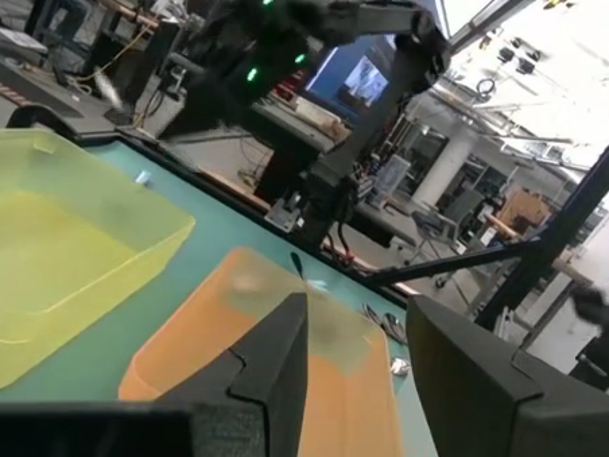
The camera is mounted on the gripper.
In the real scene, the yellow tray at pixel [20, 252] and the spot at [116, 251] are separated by 93mm, point to point.
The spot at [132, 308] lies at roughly 410mm from the camera.
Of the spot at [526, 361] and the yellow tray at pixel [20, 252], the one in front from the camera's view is the spot at [526, 361].
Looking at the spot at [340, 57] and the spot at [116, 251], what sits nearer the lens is the spot at [116, 251].
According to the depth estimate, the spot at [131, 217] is 477mm from the camera.
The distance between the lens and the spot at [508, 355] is 70mm.
